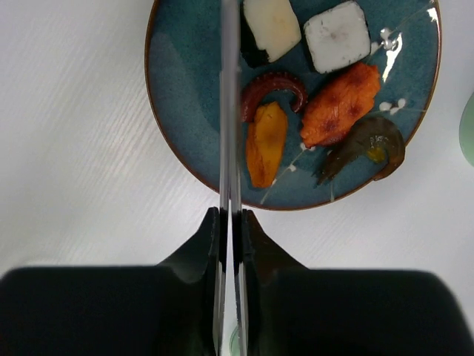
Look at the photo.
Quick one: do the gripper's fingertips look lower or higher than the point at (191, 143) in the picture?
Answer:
The gripper's fingertips are lower in the picture.
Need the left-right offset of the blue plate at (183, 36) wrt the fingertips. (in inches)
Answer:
My estimate is 1.5 in left.
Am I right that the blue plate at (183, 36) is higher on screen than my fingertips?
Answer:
Yes.
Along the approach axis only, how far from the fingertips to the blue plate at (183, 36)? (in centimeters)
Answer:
Looks like 12.7 cm.
